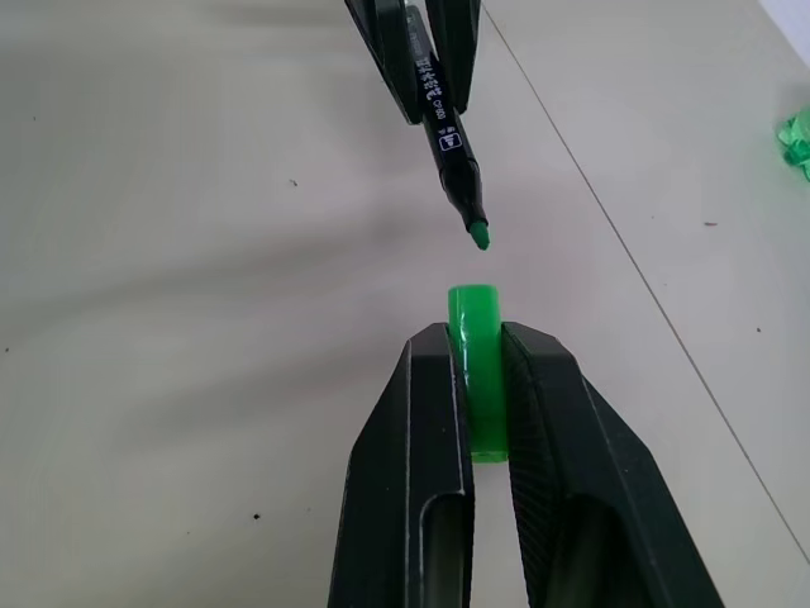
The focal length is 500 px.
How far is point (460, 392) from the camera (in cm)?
7.2
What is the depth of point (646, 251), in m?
0.275
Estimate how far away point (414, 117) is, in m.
0.150
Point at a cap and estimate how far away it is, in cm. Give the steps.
Location: (476, 343)
Edge pixels: (472, 285), (483, 462)
Size in the image = √((483 − 472)² + (462 − 285)²) = 177 px
Actual size ≈ 3.3 cm
Distance = focal length × actual size / size in the image = 500 × 3.3 / 177 = 9.3 cm
